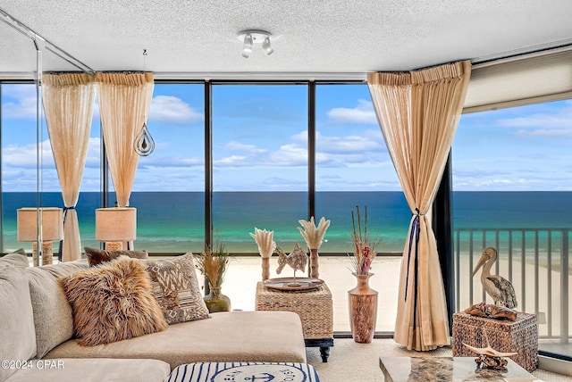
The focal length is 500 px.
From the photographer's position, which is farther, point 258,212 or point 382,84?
point 258,212

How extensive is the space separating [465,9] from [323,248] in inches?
302

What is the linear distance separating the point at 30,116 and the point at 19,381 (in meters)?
1.95

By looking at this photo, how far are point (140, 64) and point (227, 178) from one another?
6814 mm

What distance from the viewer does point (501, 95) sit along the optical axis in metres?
4.45

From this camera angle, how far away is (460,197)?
8.87 meters

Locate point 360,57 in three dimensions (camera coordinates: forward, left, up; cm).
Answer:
(441, -66, 118)

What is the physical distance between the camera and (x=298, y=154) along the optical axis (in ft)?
38.1

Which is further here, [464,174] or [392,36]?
[464,174]

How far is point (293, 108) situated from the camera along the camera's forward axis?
469 inches

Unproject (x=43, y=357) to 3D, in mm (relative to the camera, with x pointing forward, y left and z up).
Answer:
(2701, 1308, -899)

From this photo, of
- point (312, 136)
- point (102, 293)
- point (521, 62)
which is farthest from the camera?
point (312, 136)

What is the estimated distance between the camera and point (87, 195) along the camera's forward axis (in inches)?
183

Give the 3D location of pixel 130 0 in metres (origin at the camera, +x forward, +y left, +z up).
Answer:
(3.11, 0.96, 1.18)

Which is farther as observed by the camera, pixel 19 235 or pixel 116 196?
pixel 116 196

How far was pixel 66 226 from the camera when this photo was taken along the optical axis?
4.17 m

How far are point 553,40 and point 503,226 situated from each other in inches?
202

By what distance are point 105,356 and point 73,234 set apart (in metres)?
1.77

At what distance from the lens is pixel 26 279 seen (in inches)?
103

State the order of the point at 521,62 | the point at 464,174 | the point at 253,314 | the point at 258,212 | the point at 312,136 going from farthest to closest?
1. the point at 258,212
2. the point at 464,174
3. the point at 312,136
4. the point at 521,62
5. the point at 253,314

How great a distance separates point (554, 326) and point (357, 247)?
2.00 metres

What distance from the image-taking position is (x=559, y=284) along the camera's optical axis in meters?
5.53

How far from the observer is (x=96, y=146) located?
4898 millimetres
